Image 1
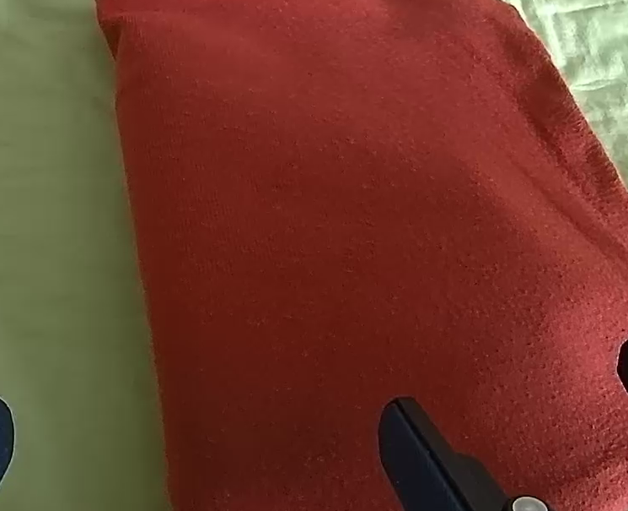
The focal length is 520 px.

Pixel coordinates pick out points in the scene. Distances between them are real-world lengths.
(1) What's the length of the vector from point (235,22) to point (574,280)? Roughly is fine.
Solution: about 0.19 m
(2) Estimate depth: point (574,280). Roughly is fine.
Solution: about 0.19 m
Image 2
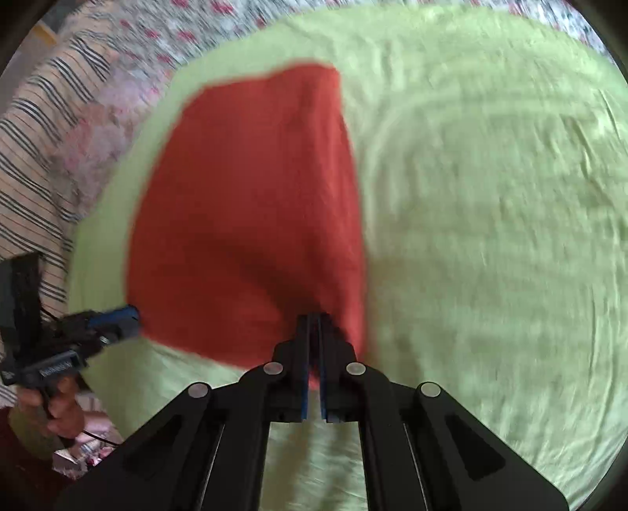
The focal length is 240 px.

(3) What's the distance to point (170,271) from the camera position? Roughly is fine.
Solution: about 0.18 m
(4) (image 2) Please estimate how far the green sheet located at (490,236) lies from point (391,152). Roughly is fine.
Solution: about 0.10 m
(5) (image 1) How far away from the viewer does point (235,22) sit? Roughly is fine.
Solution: about 0.23 m
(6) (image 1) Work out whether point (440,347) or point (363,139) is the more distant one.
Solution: point (363,139)
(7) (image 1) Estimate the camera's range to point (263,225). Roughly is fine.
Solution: about 0.17 m
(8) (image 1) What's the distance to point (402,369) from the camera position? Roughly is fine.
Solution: about 0.16 m
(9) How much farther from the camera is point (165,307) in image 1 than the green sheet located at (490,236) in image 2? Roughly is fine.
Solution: 0.05 m
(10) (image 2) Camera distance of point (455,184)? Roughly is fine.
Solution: about 0.14 m
